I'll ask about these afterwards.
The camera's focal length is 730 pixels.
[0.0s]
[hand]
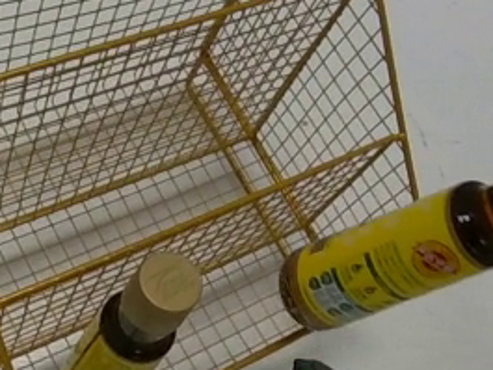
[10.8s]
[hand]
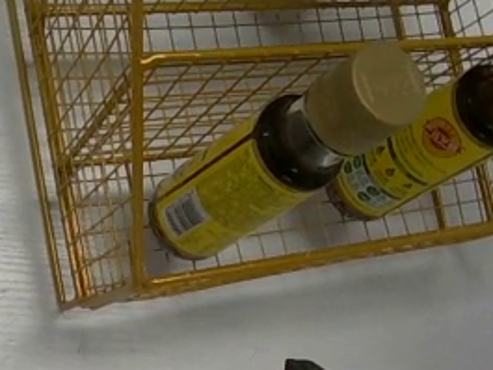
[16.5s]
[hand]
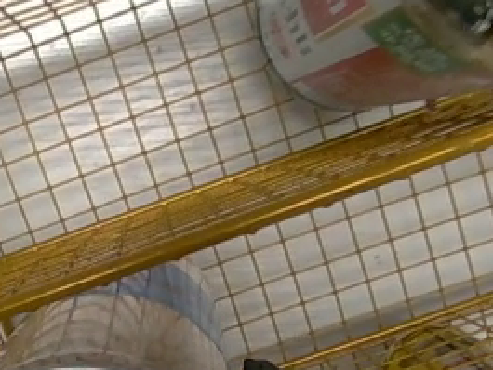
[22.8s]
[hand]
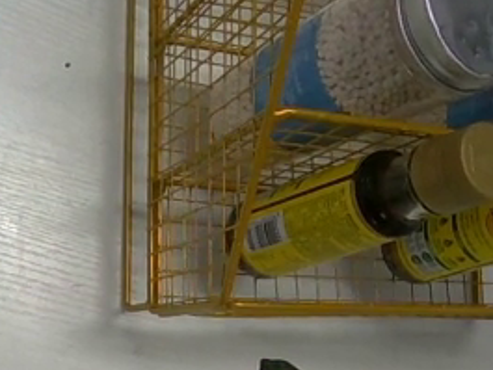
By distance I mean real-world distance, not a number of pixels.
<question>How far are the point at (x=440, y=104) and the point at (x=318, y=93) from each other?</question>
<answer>4.7 centimeters</answer>
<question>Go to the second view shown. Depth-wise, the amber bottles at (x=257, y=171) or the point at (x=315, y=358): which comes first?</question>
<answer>the amber bottles at (x=257, y=171)</answer>
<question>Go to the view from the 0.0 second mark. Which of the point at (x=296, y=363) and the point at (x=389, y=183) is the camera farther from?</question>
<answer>the point at (x=389, y=183)</answer>
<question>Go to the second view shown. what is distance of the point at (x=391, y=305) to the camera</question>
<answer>45.4 centimeters</answer>
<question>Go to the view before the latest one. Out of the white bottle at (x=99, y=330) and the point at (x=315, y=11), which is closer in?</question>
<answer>the white bottle at (x=99, y=330)</answer>
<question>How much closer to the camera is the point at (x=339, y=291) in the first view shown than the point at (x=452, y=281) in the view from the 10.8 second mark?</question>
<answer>12.9 centimeters</answer>
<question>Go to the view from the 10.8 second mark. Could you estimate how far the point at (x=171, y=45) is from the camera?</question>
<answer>42.9 centimeters</answer>
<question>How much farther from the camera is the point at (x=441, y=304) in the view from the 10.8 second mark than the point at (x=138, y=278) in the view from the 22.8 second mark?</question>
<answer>6.8 centimeters</answer>
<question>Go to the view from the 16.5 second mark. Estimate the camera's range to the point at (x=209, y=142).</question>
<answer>31.9 centimeters</answer>
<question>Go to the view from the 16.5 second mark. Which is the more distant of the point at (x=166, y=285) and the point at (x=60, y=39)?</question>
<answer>the point at (x=60, y=39)</answer>
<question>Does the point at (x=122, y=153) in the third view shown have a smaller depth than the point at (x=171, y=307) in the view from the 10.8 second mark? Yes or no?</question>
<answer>yes</answer>
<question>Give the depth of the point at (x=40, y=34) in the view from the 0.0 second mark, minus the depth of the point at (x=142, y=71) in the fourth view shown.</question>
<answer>12.7 centimeters</answer>
